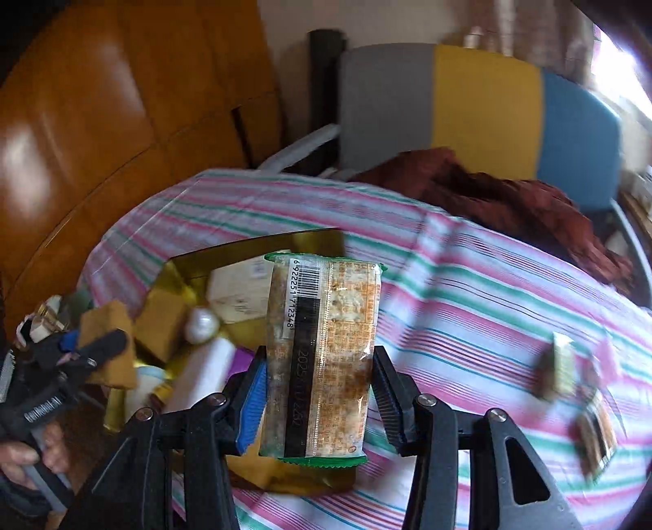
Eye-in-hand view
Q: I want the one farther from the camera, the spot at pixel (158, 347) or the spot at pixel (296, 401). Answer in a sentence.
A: Between the spot at pixel (158, 347) and the spot at pixel (296, 401), the more distant from the lens is the spot at pixel (158, 347).
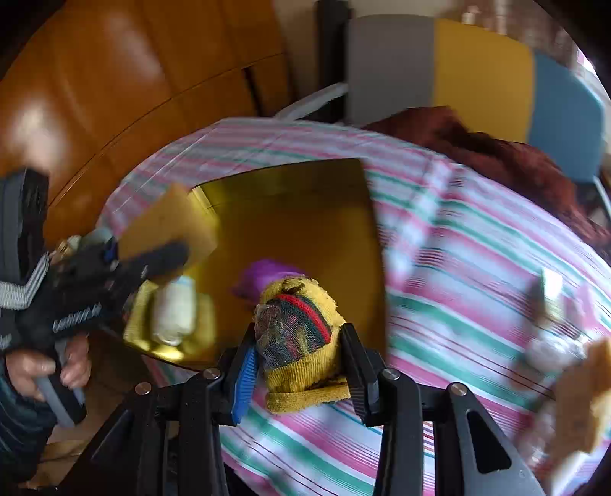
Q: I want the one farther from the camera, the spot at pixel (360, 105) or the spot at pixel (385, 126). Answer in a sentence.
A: Between the spot at pixel (360, 105) and the spot at pixel (385, 126), the more distant from the lens is the spot at pixel (360, 105).
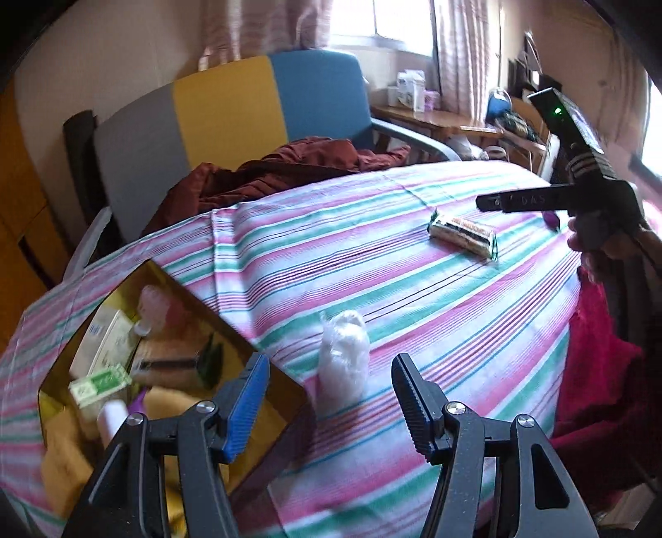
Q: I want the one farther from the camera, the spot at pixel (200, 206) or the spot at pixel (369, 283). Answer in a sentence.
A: Between the spot at pixel (200, 206) and the spot at pixel (369, 283), the more distant from the lens is the spot at pixel (200, 206).
